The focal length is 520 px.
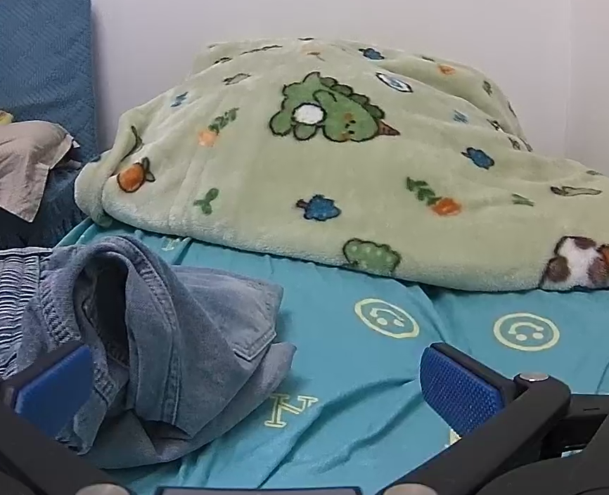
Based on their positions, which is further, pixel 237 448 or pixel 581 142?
pixel 581 142

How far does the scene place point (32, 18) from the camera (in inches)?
44.98

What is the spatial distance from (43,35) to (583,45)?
1368 mm

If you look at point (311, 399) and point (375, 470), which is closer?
point (375, 470)

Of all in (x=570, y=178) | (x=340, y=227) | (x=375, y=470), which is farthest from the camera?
(x=570, y=178)

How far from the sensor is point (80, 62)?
1.19 meters

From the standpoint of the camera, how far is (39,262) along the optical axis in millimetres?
417

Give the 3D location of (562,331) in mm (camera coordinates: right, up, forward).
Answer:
(272, -90, 499)

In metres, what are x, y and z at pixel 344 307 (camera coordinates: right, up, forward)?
(0.043, -0.065, 0.562)

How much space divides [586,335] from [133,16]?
1.24 metres

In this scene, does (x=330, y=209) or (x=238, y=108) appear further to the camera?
(x=238, y=108)

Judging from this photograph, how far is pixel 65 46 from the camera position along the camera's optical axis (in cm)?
116.9

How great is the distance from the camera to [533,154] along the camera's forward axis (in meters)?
0.84

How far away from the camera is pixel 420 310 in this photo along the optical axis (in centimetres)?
57.1

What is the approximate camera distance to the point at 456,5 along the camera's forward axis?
1.16 metres

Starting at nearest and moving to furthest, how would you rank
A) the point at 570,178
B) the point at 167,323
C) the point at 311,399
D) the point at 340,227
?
1. the point at 167,323
2. the point at 311,399
3. the point at 340,227
4. the point at 570,178

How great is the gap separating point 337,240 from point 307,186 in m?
0.10

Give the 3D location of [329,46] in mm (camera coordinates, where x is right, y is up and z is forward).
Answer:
(55, 404, 1006)

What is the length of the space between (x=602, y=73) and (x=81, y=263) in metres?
1.16

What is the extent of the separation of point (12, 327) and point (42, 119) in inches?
42.15

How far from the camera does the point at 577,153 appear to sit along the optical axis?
3.894 ft

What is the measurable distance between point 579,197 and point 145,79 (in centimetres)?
106.1

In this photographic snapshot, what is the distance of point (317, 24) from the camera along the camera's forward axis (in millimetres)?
1192
